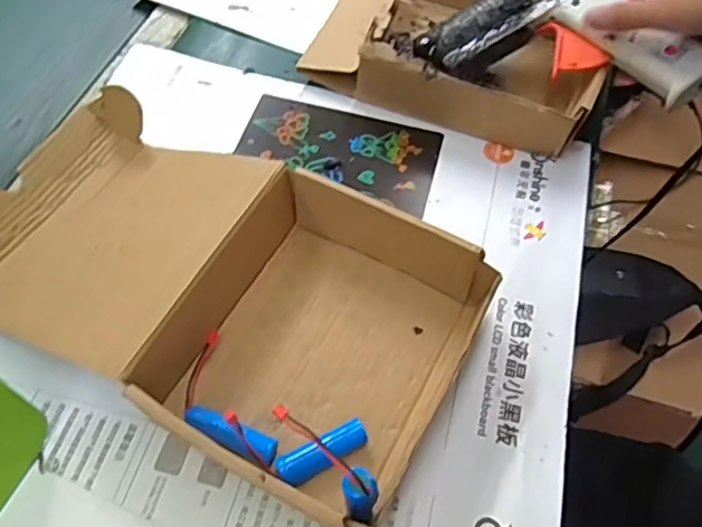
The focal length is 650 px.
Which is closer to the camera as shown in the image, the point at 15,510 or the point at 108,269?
the point at 15,510

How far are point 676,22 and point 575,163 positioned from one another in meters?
0.11

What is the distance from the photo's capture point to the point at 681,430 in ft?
2.55

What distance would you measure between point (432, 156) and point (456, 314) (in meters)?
0.13

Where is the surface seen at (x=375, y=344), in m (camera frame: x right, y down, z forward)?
(0.015, 0.049, 0.397)

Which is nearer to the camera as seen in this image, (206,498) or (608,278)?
(206,498)

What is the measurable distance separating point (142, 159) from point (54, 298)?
0.12 meters

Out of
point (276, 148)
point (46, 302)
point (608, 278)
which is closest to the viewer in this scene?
point (46, 302)

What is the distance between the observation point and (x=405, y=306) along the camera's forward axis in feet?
1.34

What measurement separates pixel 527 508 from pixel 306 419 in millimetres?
127

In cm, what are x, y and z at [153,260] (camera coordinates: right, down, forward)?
(-11.5, -0.2, 38.4)

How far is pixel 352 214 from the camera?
0.40 meters

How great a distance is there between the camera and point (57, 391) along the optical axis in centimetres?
37.5

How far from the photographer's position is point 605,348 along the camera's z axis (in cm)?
81.7

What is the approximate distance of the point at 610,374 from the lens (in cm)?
80.7

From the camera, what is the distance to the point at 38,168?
431 mm

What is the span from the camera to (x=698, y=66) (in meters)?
0.41

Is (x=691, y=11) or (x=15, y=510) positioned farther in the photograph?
(x=691, y=11)

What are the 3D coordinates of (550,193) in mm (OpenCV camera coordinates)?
(141, -50, 457)

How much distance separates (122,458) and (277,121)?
258 mm

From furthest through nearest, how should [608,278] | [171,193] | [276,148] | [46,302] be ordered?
[608,278] → [276,148] → [171,193] → [46,302]

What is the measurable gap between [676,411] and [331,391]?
579 millimetres

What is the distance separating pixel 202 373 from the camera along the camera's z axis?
0.38 m
